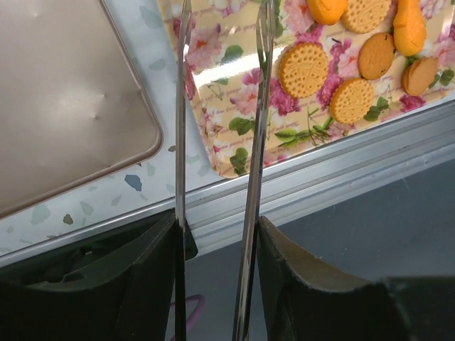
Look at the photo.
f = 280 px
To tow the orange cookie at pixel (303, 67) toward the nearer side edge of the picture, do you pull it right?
yes

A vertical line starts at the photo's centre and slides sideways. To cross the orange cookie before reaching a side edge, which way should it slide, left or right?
right

